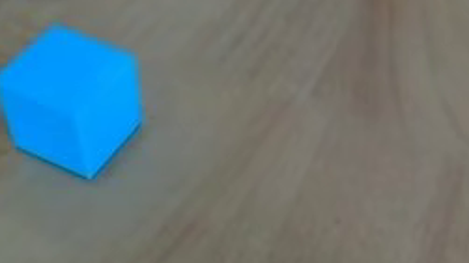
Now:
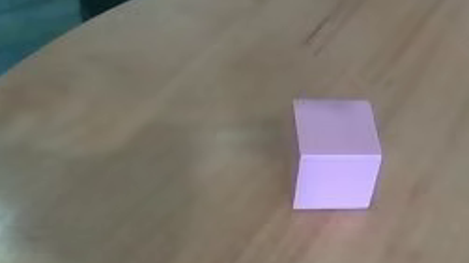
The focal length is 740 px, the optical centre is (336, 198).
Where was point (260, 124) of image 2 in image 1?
out of view
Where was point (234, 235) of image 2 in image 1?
out of view
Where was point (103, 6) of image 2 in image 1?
out of view
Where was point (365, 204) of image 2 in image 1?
out of view
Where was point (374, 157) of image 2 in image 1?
out of view
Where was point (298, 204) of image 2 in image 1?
out of view
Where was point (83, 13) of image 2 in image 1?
out of view
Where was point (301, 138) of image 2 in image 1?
out of view
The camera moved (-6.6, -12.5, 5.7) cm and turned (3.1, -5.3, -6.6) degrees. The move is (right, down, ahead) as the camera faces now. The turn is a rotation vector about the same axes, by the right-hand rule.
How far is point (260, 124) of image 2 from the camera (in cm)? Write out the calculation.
In image 1: out of view, so can't triangulate
Estimated depth ≈ 31.4 cm
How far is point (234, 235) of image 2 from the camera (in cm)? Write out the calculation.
In image 1: out of view, so can't triangulate
Estimated depth ≈ 27.3 cm
